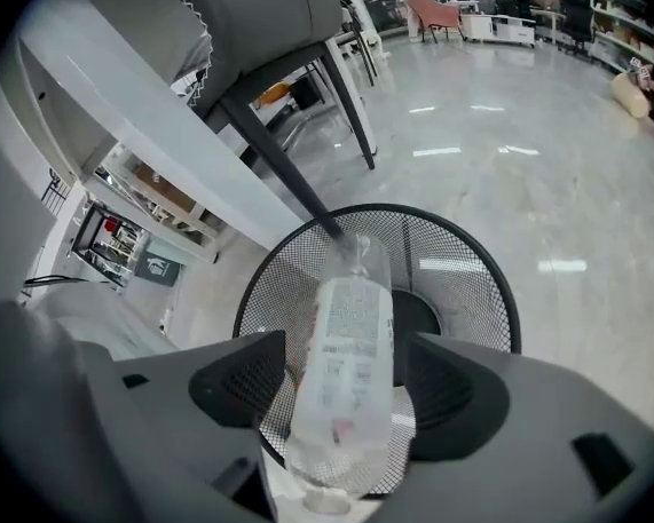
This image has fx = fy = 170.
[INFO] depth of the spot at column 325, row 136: 32.6 in.
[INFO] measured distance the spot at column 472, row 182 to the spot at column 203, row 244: 53.6 in.
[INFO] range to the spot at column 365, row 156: 21.1 in.
